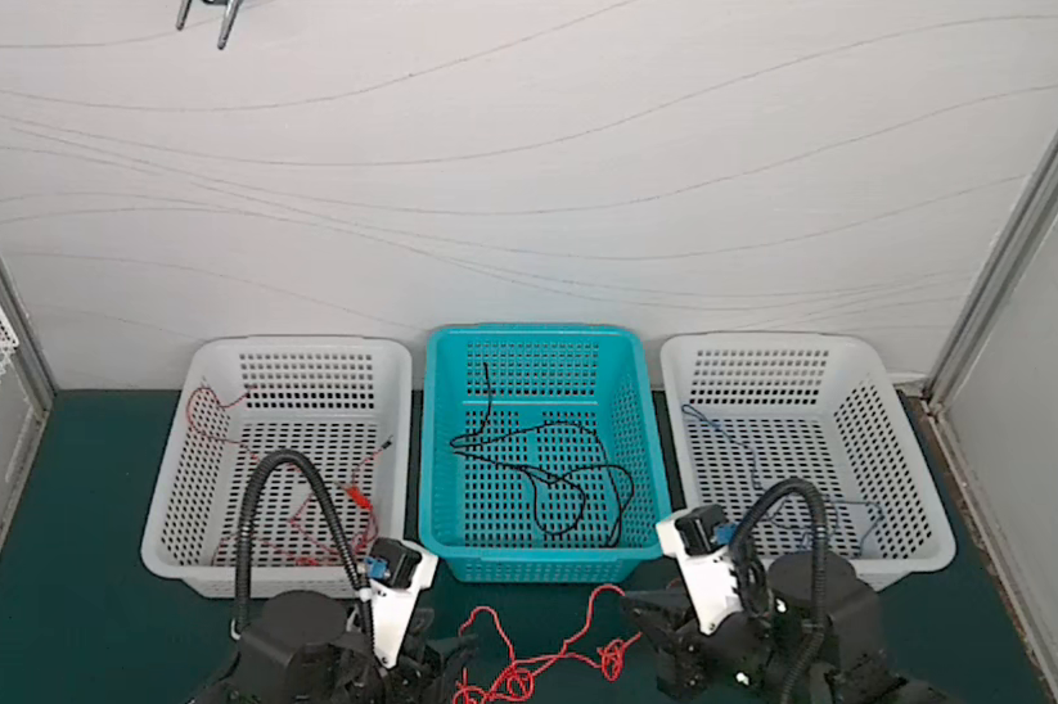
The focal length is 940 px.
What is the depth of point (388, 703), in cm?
72.1
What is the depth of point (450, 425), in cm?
118.8
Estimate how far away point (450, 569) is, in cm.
103.9
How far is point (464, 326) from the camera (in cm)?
115.0
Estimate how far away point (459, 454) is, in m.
1.17
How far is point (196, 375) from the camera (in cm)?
112.8
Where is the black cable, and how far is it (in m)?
(622, 488), 1.107 m
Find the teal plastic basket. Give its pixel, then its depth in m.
(539, 456), 1.175 m
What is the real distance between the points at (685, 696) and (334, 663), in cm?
27.7
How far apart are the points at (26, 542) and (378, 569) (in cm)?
61.3
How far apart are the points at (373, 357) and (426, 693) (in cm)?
56.5
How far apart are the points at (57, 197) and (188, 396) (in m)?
0.26
